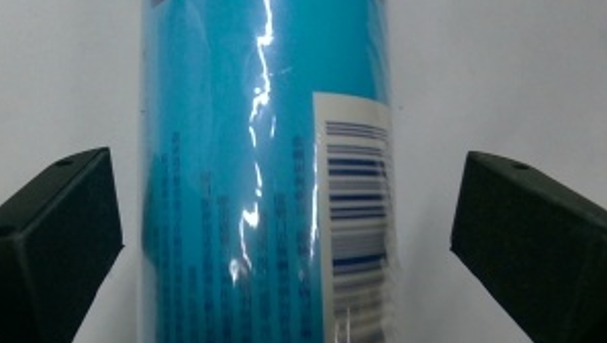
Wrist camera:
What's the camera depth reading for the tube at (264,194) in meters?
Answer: I'd say 0.081 m.
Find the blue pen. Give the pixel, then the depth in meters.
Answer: I can't spot any blue pen.
